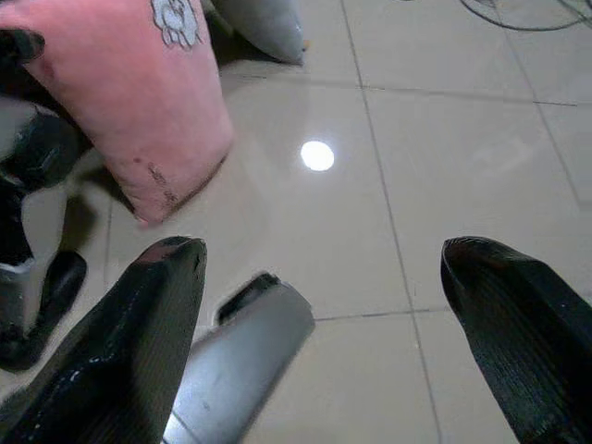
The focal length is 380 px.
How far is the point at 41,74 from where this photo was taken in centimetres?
42.0

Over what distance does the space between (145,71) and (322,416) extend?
59.7 cm

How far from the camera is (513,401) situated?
74 millimetres

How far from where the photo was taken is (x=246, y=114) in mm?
847

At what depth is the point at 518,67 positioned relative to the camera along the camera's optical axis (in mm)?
1108

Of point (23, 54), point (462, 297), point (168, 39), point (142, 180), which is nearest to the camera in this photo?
point (462, 297)

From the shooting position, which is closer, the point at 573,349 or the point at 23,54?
the point at 573,349

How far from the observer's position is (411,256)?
794mm

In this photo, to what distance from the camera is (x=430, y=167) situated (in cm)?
89.3

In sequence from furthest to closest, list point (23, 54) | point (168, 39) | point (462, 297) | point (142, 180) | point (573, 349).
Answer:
point (142, 180), point (168, 39), point (23, 54), point (462, 297), point (573, 349)

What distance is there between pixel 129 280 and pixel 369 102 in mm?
937

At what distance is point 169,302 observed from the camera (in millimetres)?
74

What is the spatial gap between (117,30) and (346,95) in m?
0.59

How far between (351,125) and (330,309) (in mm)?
440

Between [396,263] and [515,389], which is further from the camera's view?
[396,263]

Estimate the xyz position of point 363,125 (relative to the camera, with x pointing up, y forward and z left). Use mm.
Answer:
(223, 899, -170)

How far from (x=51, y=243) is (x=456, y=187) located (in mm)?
815

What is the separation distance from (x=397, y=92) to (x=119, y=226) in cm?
72.9

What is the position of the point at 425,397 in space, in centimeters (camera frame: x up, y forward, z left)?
(-32.8, 68.5, -24.3)

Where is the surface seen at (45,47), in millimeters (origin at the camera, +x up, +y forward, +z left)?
(182, 404, 264)

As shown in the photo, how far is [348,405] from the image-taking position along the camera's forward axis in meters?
0.65

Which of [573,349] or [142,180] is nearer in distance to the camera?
[573,349]

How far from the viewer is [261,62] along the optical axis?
907mm
